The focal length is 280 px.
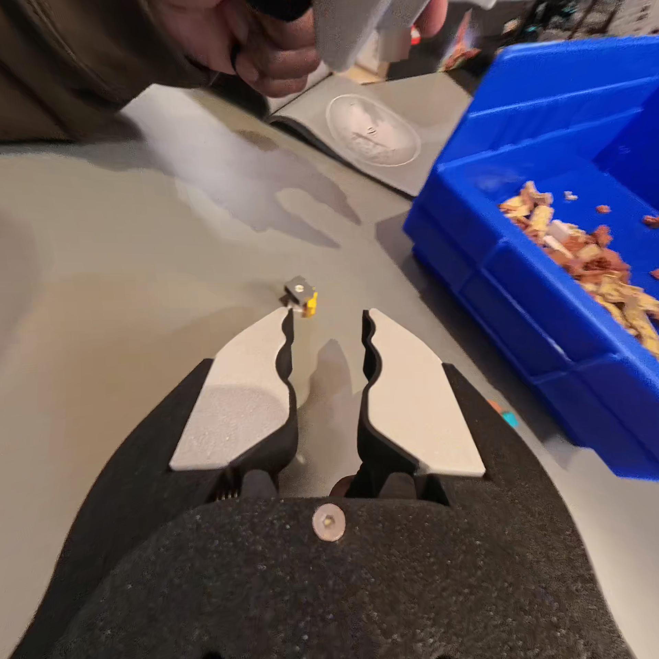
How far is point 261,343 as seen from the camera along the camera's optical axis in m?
0.101

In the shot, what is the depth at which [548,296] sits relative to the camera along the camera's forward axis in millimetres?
146

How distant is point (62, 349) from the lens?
0.521ft

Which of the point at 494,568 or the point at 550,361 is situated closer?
the point at 494,568

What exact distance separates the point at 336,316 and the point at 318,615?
169mm

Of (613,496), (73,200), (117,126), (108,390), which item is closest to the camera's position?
(108,390)

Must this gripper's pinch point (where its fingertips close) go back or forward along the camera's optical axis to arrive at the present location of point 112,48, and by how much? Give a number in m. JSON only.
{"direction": "forward", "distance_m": 0.024}

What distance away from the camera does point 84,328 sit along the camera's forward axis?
166 millimetres

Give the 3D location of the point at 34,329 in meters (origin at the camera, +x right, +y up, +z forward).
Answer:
(-0.172, 0.000, 0.161)

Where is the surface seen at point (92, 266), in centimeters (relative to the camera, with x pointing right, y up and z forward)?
(-15.8, 4.2, 18.4)

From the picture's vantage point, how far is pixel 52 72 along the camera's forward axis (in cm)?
17.6

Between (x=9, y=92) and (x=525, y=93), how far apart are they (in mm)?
327

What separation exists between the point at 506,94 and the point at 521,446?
186mm

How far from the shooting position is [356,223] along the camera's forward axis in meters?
0.246

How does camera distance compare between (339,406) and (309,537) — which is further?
(339,406)

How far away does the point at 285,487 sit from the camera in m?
0.148

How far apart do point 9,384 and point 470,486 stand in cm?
21.9

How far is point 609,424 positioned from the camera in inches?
5.77

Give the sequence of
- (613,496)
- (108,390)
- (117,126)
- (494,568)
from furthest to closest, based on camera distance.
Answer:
(117,126) > (613,496) > (108,390) > (494,568)

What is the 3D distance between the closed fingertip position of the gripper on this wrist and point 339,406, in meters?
0.063

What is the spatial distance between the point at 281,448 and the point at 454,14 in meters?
0.542

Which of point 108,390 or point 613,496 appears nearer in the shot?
point 108,390

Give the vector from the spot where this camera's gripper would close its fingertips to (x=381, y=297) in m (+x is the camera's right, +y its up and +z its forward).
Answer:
(0.041, 0.017, 0.071)

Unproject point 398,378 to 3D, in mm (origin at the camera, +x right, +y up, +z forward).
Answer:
(22, -15, 87)

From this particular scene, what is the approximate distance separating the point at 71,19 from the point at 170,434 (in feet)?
0.790

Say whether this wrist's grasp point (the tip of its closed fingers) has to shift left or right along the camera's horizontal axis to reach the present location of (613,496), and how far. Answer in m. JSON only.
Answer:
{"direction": "right", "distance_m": 0.182}

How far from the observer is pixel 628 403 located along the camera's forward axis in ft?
0.444
